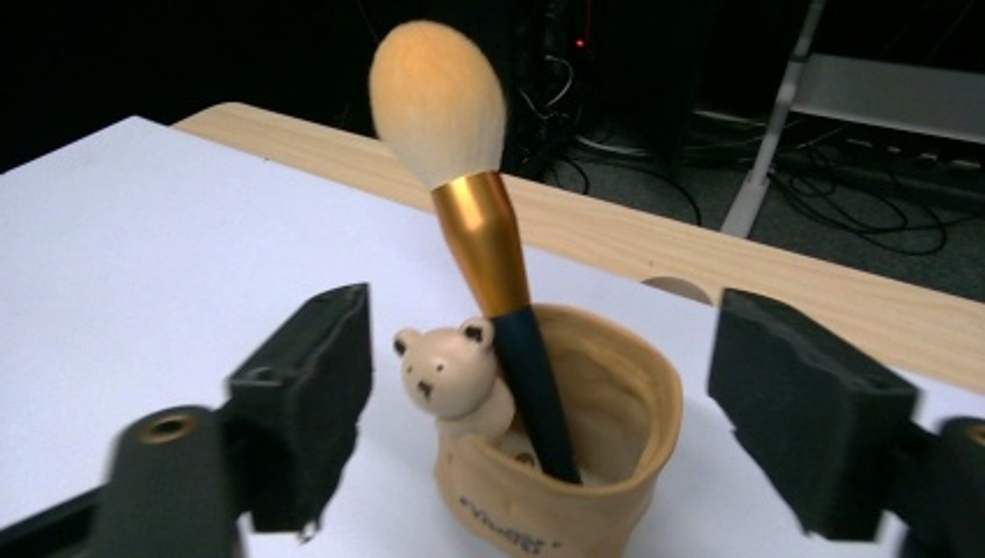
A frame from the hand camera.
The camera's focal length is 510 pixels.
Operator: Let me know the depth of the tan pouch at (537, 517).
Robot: Measured from the camera, the tan pouch at (537, 517) is 150 millimetres away.
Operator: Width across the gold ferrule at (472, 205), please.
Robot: The breadth of the gold ferrule at (472, 205) is about 21 millimetres.
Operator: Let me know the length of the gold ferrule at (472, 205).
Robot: Judging from the image, the gold ferrule at (472, 205) is about 46 millimetres long.
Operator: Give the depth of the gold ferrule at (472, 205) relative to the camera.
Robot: Judging by eye, the gold ferrule at (472, 205) is 160 millimetres from the camera.
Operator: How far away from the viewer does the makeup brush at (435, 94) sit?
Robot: The makeup brush at (435, 94) appears at a camera distance of 150 millimetres.
